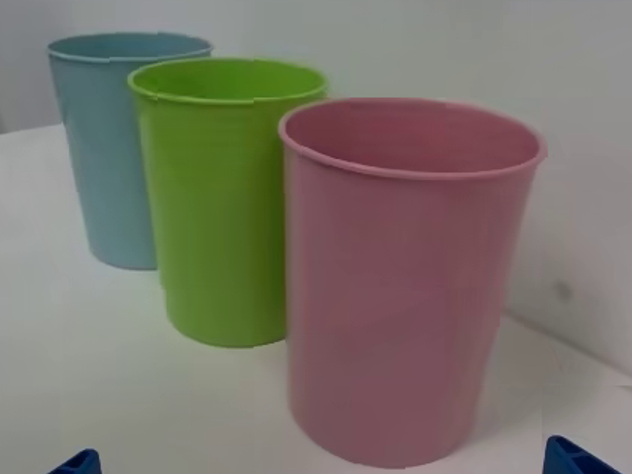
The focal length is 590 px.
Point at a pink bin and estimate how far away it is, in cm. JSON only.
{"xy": [410, 290], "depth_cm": 34.1}
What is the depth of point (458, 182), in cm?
29.6
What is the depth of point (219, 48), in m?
0.770
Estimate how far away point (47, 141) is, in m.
1.014
